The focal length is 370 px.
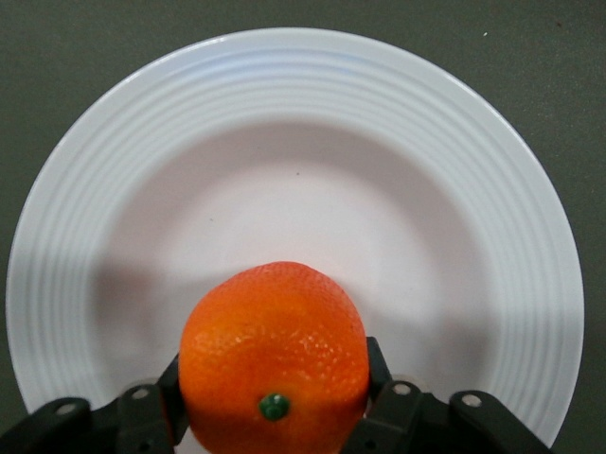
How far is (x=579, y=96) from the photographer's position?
0.161 meters

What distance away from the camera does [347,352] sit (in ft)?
0.371

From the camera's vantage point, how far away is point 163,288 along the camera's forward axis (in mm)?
159

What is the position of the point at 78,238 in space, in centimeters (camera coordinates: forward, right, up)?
(14.4, -9.0, -0.3)

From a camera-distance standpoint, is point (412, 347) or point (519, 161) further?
point (412, 347)

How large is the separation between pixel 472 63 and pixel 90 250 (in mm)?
180

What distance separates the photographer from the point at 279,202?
0.529ft

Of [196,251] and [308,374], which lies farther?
[196,251]

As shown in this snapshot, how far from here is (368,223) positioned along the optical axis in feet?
0.527

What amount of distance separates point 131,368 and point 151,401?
5.7 centimetres

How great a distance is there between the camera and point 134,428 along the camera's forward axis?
9.0 cm

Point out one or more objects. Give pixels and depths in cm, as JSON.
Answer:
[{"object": "orange", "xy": [276, 365], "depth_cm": 10.6}, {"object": "glossy plate", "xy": [454, 189], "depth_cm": 14.1}]

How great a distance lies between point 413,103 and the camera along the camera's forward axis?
136 mm

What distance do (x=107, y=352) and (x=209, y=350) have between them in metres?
0.071

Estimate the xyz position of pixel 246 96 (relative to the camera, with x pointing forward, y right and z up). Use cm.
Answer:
(13.7, -2.2, 5.0)

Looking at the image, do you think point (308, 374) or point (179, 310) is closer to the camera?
point (308, 374)

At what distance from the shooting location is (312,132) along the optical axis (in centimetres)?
14.5

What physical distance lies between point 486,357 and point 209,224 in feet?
0.417
